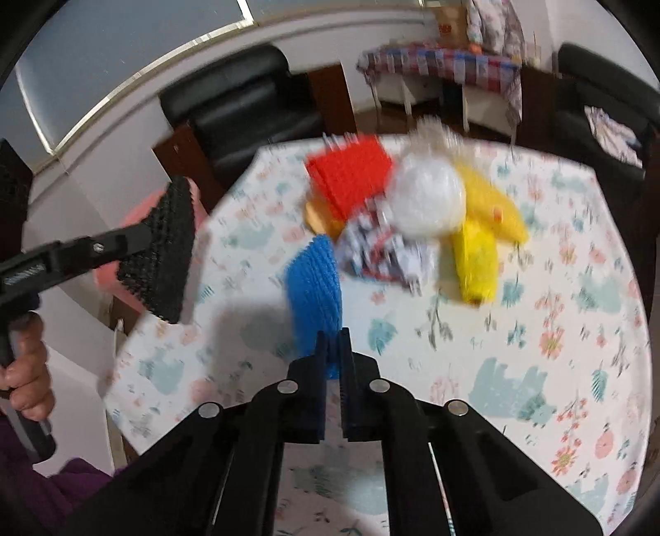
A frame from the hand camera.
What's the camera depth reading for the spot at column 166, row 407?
161 mm

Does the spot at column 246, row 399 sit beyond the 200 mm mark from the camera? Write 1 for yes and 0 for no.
0

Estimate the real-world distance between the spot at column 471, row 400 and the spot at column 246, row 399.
151 mm

